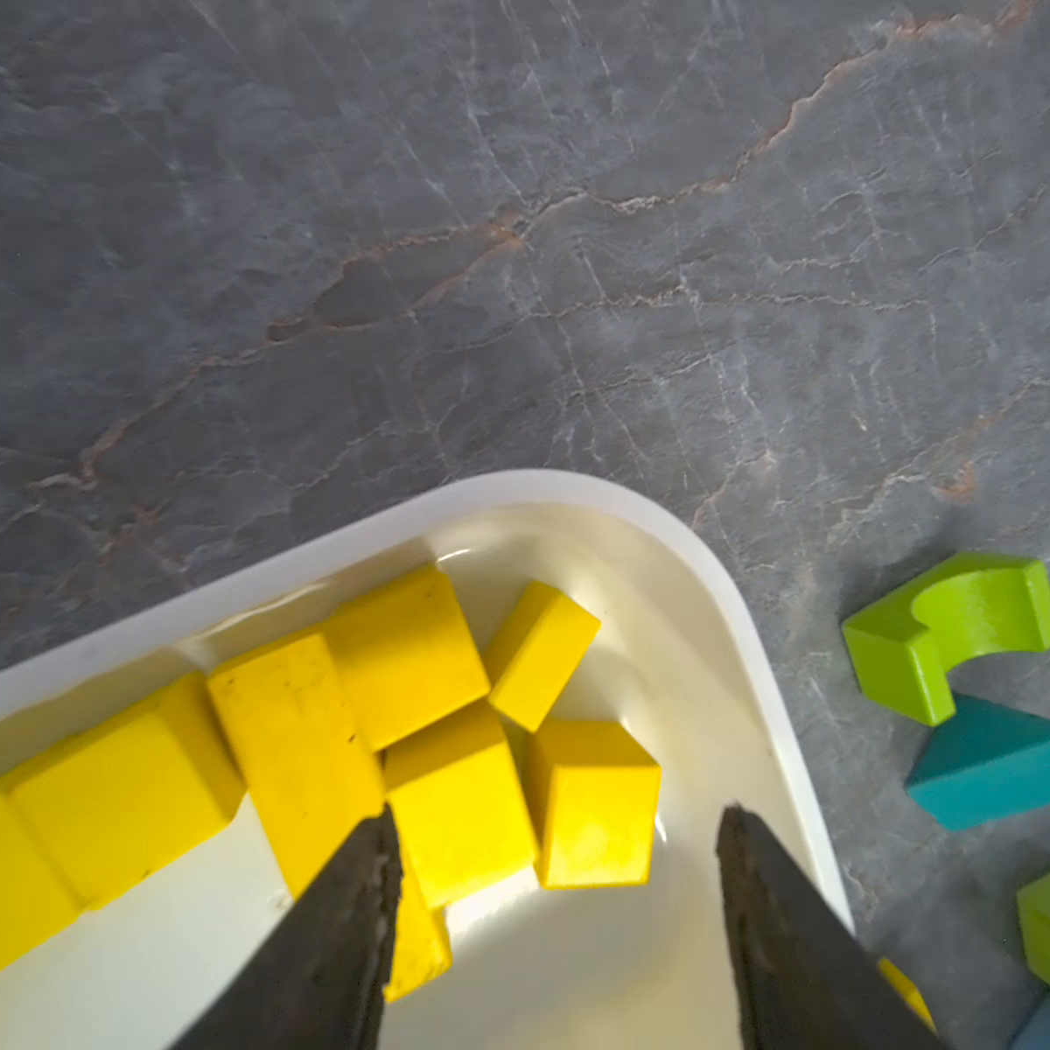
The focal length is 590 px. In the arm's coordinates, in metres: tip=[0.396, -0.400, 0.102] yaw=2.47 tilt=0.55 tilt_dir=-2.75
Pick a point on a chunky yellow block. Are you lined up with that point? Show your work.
Chunky yellow block: pixel (455, 789)
Where the gripper would land: (490, 742)
Offset right in the image: about -0.008 m
Offset up in the image: about -0.010 m
Image right, in the arm's axes = (cos(yaw), sin(yaw)) = (cos(2.47), sin(2.47)) = (-0.783, 0.622)
Image up, in the arm's axes = (-sin(yaw), cos(yaw)) = (-0.622, -0.783)
Move = offset right * image right + offset up * image up = -0.008 * (-0.783, 0.622) + (-0.010) * (-0.622, -0.783) = (0.012, 0.003) m
Goal = tip + move = (0.396, -0.400) + (0.012, 0.003) = (0.408, -0.397) m
Distance to move = sqrt(0.012^2 + 0.003^2) = 0.012 m
Lined up (within 0.02 m)? 0.012 < 0.02, so yes
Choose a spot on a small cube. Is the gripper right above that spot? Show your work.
Small cube: pixel (536, 650)
Where the gripper would land: (490, 742)
Offset right in the image: about 0.011 m
Offset up in the image: about 0.019 m
Image right, in the arm's axes = (cos(yaw), sin(yaw)) = (cos(2.47), sin(2.47)) = (-0.783, 0.622)
Image up, in the arm's axes = (-sin(yaw), cos(yaw)) = (-0.622, -0.783)
Move = offset right * image right + offset up * image up = 0.011 * (-0.783, 0.622) + 0.019 * (-0.622, -0.783) = (-0.020, -0.008) m
Goal = tip + move = (0.396, -0.400) + (-0.020, -0.008) = (0.376, -0.408) m
Distance to move = sqrt((-0.020)^2 + (-0.008)^2) = 0.022 m
Lined up (within 0.02 m)? 0.022 >= 0.02, so no
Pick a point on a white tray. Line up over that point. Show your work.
White tray: pixel (589, 968)
Where the gripper would land: (490, 742)
Offset right in the image: about 0.036 m
Offset up in the image: about -0.079 m
Image right, in the arm's axes = (cos(yaw), sin(yaw)) = (cos(2.47), sin(2.47)) = (-0.783, 0.622)
Image up, in the arm's axes = (-sin(yaw), cos(yaw)) = (-0.622, -0.783)
Move = offset right * image right + offset up * image up = 0.036 * (-0.783, 0.622) + (-0.079) * (-0.622, -0.783) = (0.021, 0.084) m
Goal = tip + move = (0.396, -0.400) + (0.021, 0.084) = (0.417, -0.316) m
Distance to move = sqrt(0.021^2 + 0.084^2) = 0.087 m
Lined up before moving (within 0.02 m)? 0.087 >= 0.02, so no
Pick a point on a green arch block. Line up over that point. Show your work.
Green arch block: pixel (969, 610)
Where the gripper would land: (490, 742)
Offset right in the image: about 0.167 m
Offset up in the image: about 0.019 m
Image right, in the arm's axes = (cos(yaw), sin(yaw)) = (cos(2.47), sin(2.47)) = (-0.783, 0.622)
Image up, in the arm's axes = (-sin(yaw), cos(yaw)) = (-0.622, -0.783)
Move = offset right * image right + offset up * image up = 0.167 * (-0.783, 0.622) + 0.019 * (-0.622, -0.783) = (-0.143, 0.089) m
Goal = tip + move = (0.396, -0.400) + (-0.143, 0.089) = (0.253, -0.311) m
Distance to move = sqrt((-0.143)^2 + 0.089^2) = 0.168 m
Lined up before moving (within 0.02 m)? 0.168 >= 0.02, so no
